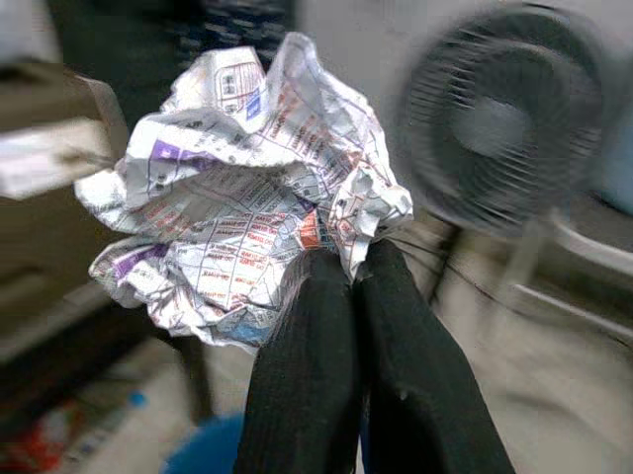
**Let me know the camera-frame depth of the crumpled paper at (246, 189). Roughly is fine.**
11 cm.

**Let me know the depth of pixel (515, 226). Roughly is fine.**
46 cm.

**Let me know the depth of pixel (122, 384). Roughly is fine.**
88 cm.

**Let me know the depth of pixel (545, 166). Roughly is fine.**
44 cm.

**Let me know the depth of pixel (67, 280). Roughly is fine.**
41 cm.

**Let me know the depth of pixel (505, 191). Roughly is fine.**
46 cm.

